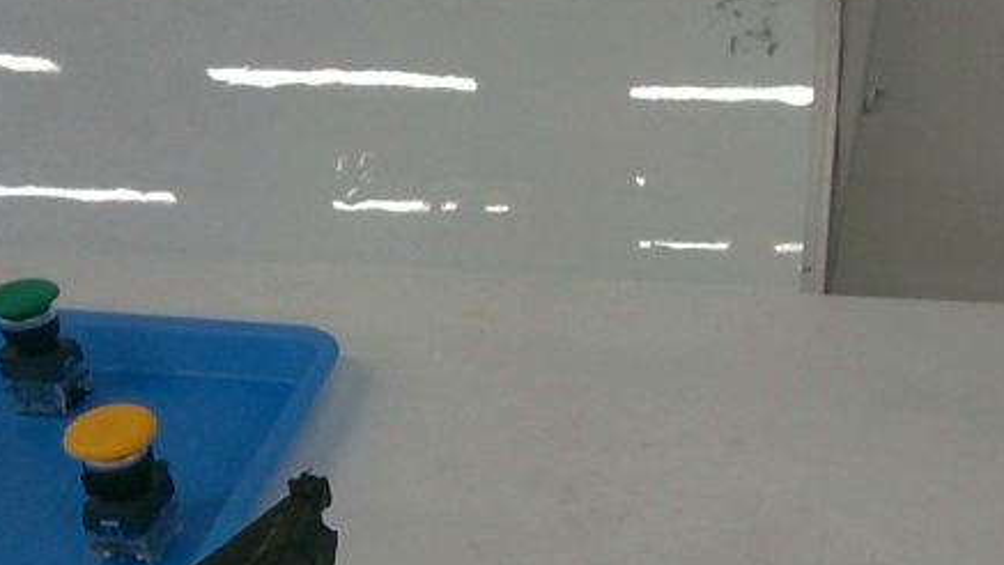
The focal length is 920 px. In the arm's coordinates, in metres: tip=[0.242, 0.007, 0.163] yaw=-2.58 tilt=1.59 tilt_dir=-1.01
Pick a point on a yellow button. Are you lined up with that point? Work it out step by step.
Yellow button: pixel (111, 432)
Where the gripper would land, going straight down: below the image
Offset right in the image ≈ -0.238 m
Offset up in the image ≈ 0.251 m
Image right, in the arm's axes = (cos(yaw), sin(yaw)) = (cos(-2.58), sin(-2.58)) = (-0.846, -0.533)
Image up, in the arm's axes = (-sin(yaw), cos(yaw)) = (0.533, -0.846)
Move = offset right · image right + offset up · image up = -0.238 · (-0.846, -0.533) + 0.251 · (0.533, -0.846) = (0.335, -0.085) m
Goal = tip + move = (0.242, 0.007) + (0.335, -0.085) = (0.577, -0.078) m
Distance to move = √(0.335² + (-0.085)²) = 0.346 m
Lined up (within 0.02 m)? 0.346 ≥ 0.02, so no
